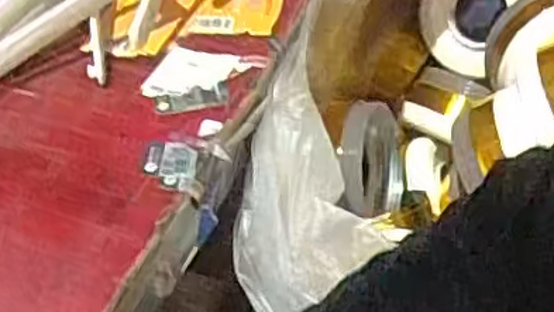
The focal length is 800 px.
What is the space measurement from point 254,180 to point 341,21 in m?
0.24

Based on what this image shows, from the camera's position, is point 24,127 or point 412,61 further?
point 412,61

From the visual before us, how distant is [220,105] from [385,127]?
270mm

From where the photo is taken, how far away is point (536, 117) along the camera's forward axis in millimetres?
671

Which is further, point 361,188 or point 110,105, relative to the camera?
point 361,188

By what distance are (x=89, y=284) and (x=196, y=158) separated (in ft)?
0.38

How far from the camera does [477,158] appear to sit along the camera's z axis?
67.6cm

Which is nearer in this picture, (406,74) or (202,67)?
(202,67)

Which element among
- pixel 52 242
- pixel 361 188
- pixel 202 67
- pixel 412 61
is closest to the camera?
pixel 52 242

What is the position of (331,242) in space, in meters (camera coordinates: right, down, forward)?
(0.033, 0.052, 0.479)

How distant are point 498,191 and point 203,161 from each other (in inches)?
8.08

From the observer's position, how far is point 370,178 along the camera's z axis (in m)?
0.73

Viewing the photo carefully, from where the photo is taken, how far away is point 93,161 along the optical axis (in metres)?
0.51

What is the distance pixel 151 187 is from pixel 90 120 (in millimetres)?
79

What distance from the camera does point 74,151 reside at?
51.5cm

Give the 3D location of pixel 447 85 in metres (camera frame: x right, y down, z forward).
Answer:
(0.174, -0.072, 0.823)

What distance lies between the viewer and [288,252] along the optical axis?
1.641 ft

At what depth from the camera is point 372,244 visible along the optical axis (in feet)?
1.56

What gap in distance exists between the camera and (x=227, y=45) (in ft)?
1.98

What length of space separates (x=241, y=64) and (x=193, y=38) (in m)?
0.05

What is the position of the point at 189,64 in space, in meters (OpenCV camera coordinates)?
(-0.065, -0.068, 0.587)

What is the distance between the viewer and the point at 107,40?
23.72 inches

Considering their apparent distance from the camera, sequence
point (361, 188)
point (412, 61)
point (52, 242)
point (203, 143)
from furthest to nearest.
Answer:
1. point (412, 61)
2. point (361, 188)
3. point (203, 143)
4. point (52, 242)
